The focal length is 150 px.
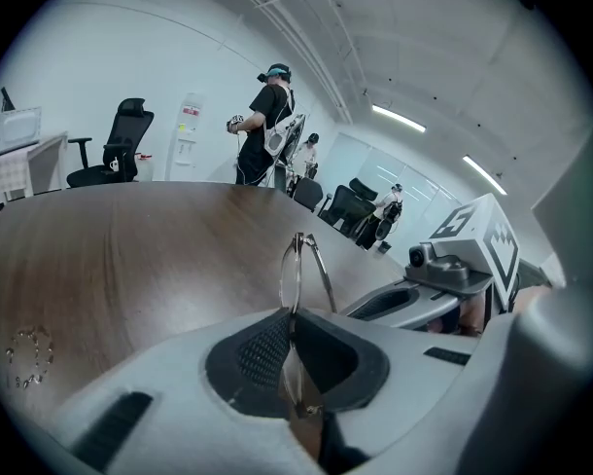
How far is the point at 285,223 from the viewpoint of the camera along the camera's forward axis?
54.1 centimetres

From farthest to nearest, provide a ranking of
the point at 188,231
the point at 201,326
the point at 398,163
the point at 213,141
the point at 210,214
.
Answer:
the point at 398,163 > the point at 213,141 > the point at 210,214 > the point at 188,231 > the point at 201,326

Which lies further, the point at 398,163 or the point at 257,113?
the point at 398,163

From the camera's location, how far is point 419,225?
2.997m

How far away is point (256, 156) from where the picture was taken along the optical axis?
0.975m

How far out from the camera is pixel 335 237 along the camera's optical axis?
669 mm

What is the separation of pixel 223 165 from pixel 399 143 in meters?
4.019

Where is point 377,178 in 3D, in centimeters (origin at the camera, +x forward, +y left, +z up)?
(335.2, -207.7, 148.6)

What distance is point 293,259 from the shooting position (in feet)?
1.261

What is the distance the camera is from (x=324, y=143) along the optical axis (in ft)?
12.124

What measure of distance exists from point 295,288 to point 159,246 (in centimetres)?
28.3

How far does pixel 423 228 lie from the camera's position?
2955mm

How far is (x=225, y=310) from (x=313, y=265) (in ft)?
0.874

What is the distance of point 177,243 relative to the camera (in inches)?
9.44

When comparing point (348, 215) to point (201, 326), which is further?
point (348, 215)

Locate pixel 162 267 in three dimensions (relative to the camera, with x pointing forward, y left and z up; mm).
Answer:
(190, 222, -51)

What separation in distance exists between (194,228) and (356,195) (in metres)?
1.531

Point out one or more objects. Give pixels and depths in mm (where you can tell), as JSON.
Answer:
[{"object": "beaded ring", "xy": [27, 345]}, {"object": "standing person", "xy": [261, 126], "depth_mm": 868}, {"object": "lens", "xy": [296, 271]}]
